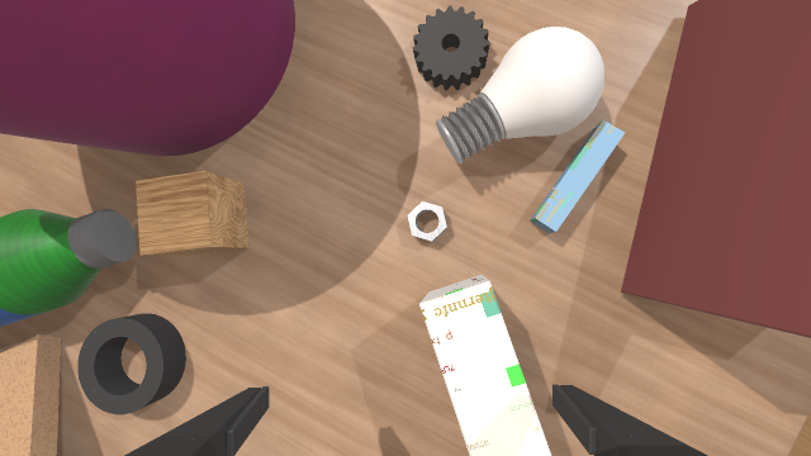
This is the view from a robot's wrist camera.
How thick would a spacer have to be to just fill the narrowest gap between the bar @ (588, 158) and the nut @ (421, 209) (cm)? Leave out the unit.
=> 4.5
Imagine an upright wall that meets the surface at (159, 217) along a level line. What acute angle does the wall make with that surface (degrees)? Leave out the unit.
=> 90
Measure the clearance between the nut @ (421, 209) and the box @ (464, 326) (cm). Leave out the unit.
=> 2.5
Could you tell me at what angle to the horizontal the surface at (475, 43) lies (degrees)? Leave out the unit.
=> 0
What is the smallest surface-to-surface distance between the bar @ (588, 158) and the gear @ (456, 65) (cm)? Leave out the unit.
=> 6.8
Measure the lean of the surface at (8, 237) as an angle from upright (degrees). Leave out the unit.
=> 55
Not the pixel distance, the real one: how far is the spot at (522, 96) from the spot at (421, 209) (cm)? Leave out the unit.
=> 7.5
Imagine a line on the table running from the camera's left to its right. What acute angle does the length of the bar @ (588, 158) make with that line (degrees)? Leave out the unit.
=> 55
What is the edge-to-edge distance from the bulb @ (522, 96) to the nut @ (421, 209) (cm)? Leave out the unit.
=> 2.5
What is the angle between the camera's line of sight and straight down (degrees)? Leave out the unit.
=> 8
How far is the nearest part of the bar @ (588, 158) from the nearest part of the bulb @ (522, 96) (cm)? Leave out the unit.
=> 0.9
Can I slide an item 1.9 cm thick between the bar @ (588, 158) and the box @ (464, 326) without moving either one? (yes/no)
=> Yes
